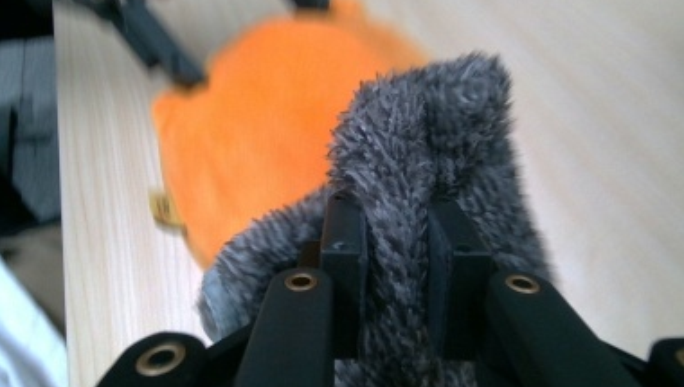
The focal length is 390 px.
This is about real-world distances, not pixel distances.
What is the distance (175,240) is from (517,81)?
0.23 meters

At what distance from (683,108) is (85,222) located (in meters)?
0.36

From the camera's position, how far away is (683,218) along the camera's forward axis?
198 mm

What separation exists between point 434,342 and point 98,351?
0.577ft

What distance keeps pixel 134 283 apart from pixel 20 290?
5.65 inches

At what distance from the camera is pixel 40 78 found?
4.383 feet

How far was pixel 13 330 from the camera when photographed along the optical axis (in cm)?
26.2

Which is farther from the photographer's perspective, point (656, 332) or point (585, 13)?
point (585, 13)

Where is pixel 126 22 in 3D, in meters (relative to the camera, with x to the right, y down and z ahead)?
(-0.075, -0.060, 0.137)

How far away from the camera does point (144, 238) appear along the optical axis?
0.702ft

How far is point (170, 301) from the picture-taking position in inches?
7.65

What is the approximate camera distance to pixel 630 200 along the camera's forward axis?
0.20m

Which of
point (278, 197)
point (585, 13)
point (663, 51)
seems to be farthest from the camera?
point (585, 13)

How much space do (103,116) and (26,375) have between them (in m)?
0.17

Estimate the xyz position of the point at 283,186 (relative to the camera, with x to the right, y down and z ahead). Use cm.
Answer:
(-1.7, -0.2, 11.7)

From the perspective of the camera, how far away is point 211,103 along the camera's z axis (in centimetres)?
13.9

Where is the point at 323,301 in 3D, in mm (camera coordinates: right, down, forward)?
(-3, 17, 63)

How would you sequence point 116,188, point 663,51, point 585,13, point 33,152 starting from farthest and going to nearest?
point 33,152, point 585,13, point 663,51, point 116,188

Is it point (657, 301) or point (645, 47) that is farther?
point (645, 47)

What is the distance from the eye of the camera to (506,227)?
3.57 inches

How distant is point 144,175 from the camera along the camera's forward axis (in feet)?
0.78

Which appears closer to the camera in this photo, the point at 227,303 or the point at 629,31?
the point at 227,303

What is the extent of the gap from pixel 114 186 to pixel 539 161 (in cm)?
25.0
